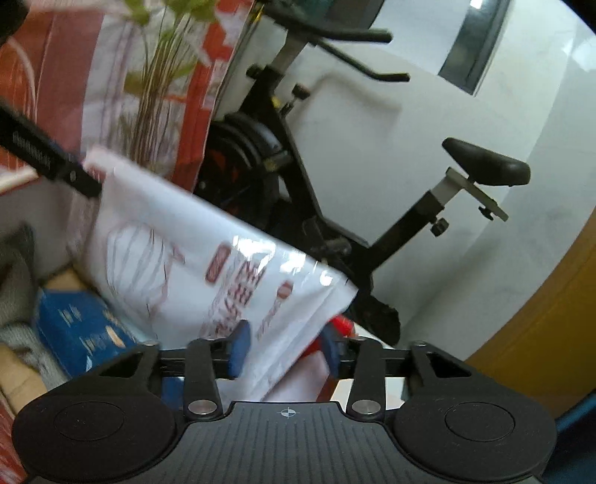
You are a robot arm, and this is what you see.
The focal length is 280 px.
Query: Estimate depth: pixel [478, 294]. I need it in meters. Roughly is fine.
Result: Pixel [478, 294] sits about 0.61 m away.
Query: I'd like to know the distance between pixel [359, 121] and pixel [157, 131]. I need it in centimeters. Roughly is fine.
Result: About 66 cm.
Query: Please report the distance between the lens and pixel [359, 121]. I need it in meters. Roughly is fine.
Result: Estimated at 0.86 m.
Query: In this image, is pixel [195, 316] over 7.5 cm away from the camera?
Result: Yes
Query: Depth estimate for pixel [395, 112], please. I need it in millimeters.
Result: 794 mm from the camera.
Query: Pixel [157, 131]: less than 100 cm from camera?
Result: Yes
